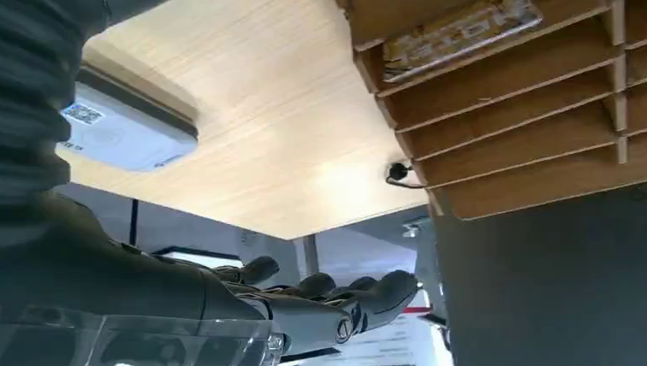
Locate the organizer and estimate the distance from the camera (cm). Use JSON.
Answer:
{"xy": [523, 105], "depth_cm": 18.6}

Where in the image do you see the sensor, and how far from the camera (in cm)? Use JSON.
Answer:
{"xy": [119, 126], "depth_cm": 28.3}

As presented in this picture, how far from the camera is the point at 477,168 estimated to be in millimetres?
212

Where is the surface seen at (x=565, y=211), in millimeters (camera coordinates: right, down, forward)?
(183, 22, 279)

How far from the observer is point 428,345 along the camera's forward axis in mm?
6536

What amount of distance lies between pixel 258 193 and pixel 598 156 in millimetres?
400

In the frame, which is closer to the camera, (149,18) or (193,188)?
(149,18)

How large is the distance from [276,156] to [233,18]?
0.198 m

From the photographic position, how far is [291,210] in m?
0.602

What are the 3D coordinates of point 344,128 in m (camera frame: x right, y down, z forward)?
(0.021, -0.056, 0.383)

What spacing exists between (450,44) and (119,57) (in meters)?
0.228

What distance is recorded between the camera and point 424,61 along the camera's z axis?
0.130 m

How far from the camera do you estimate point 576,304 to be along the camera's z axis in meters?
0.258

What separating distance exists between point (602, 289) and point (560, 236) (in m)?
0.043

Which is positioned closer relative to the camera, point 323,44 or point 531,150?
point 531,150

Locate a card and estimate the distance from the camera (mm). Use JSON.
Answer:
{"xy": [463, 29], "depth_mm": 133}

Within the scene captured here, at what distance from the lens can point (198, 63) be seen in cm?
27.0

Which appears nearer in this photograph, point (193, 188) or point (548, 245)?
point (548, 245)

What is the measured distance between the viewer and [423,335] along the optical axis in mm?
6649

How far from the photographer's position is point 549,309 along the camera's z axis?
26.3 centimetres
